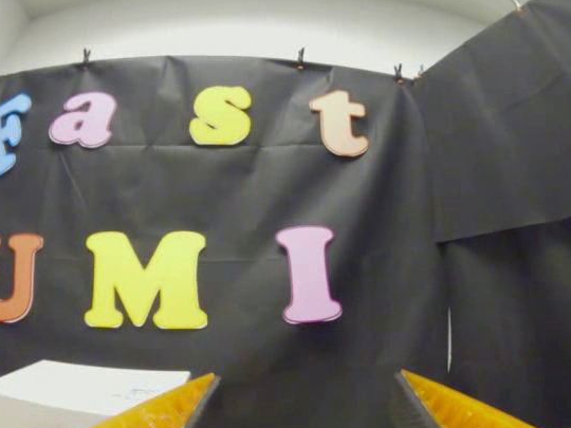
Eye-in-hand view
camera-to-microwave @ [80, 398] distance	45.6 centimeters.
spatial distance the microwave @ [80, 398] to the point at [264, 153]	90.8 centimeters.
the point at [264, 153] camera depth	106.8 centimeters.
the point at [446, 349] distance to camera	95.9 centimeters.
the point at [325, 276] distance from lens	95.7 centimeters.
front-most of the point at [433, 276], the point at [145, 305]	The point at [145, 305].
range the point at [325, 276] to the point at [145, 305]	51.7 centimeters.
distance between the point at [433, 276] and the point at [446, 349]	28.9 centimeters.
